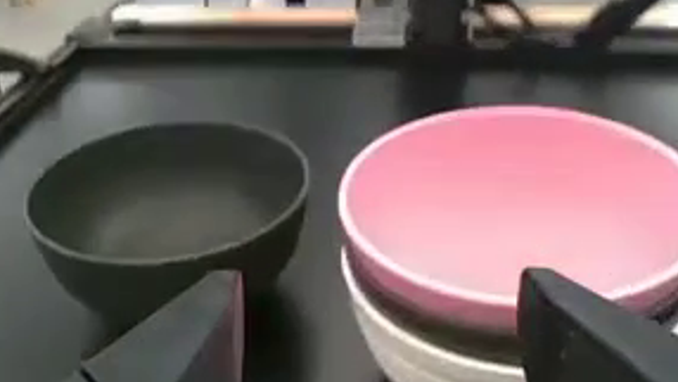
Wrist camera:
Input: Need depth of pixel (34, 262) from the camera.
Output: 18.9 inches
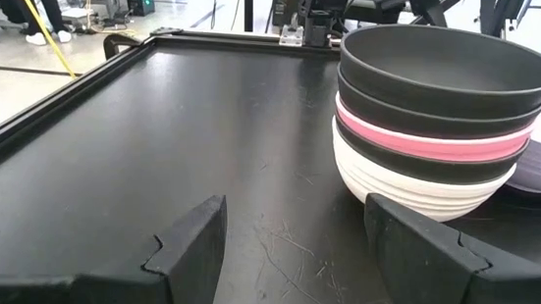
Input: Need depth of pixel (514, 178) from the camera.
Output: 12.4 inches
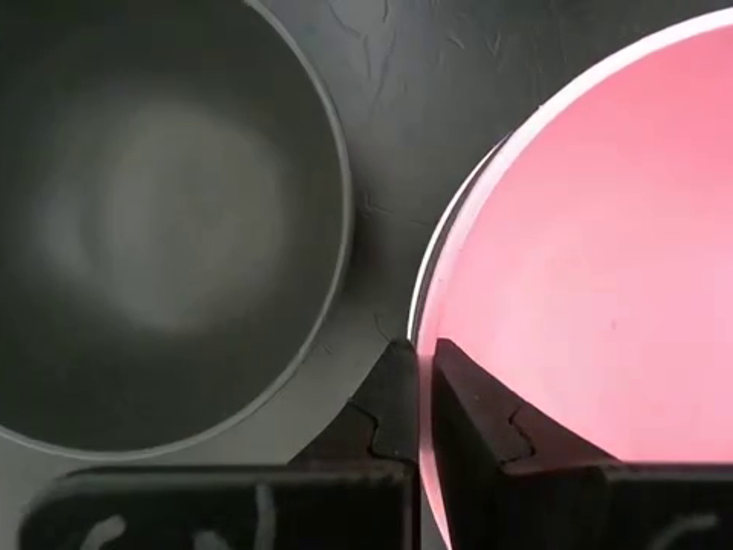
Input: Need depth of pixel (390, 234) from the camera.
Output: 8.2 inches
